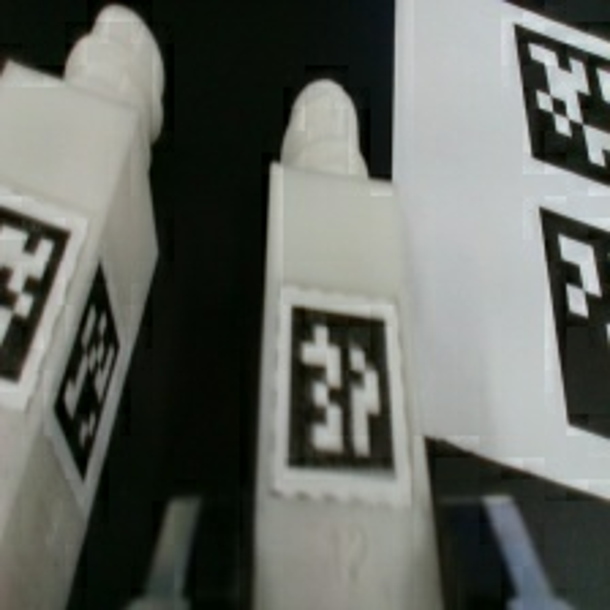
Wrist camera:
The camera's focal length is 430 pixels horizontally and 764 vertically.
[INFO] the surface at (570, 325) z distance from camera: 13.5cm
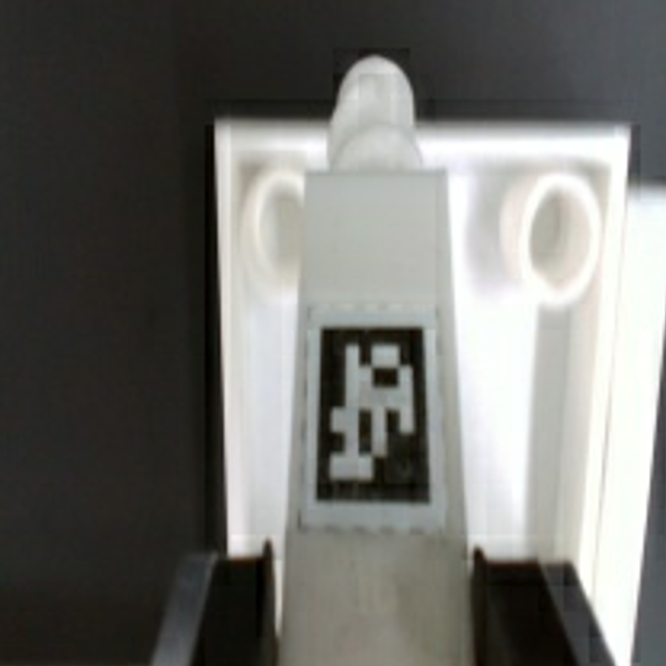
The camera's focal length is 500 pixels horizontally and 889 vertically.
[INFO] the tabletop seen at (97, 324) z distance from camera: 24.4cm
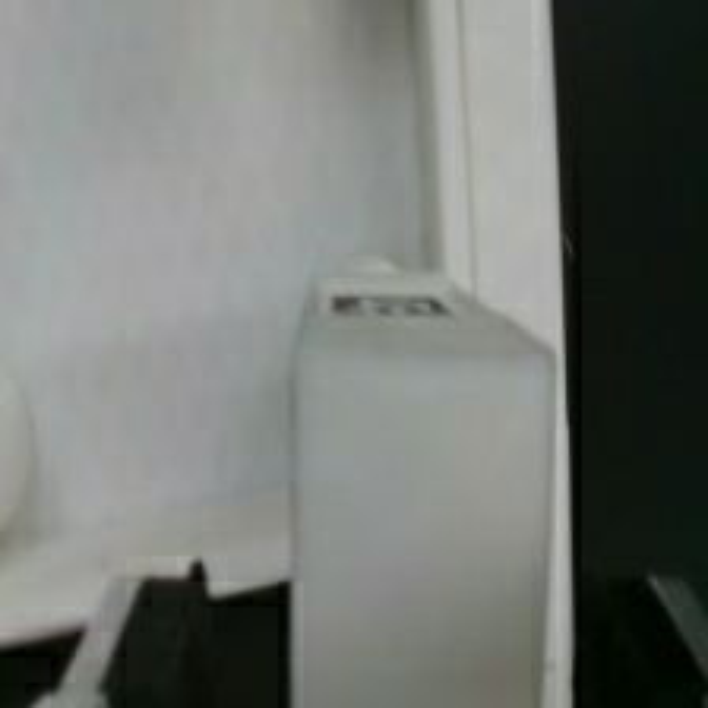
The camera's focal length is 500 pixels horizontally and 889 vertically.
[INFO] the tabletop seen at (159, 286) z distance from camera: 14.5cm
